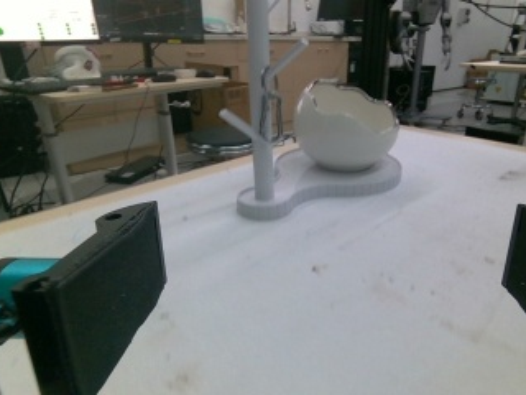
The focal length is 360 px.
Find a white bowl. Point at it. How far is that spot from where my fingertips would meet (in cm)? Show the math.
Where the fingertips would meet: at (330, 217), depth ≈ 11.2 cm
White bowl: at (344, 122), depth ≈ 39.6 cm
Forward = object depth − fingertip depth = 39.6 − 11.2 = 28.4 cm
Right of the fingertips ≈ 4.3 cm
Down from the fingertips ≈ -8.8 cm
Total distance = √(forward² + right² + down²) = √(28.4² + 4.3² + (-8.8)²) = 30.0 cm
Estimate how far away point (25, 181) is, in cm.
204.8
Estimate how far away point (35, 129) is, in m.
2.000
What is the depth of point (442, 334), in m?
0.215
